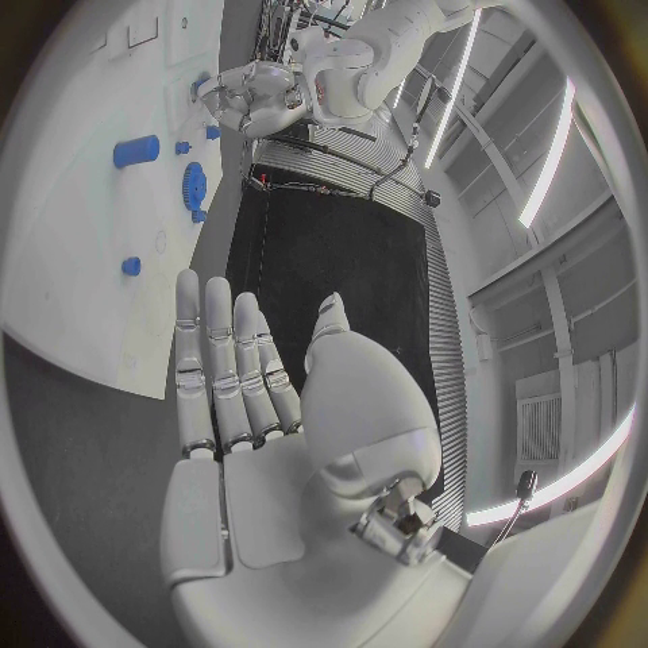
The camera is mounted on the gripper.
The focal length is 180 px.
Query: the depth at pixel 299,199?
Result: The camera sees pixel 299,199 at a depth of 38.0 inches.
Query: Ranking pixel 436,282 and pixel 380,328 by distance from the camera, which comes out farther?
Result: When pixel 436,282 and pixel 380,328 are compared by camera distance, the farther is pixel 436,282.
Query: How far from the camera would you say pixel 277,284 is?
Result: The estimated depth of pixel 277,284 from the camera is 35.4 inches.
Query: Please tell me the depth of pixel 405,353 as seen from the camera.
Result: From the viewpoint of this photo, pixel 405,353 is 43.5 inches away.
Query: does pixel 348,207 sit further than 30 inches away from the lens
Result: yes
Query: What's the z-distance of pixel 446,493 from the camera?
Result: The camera's distance to pixel 446,493 comes out to 42.2 inches.
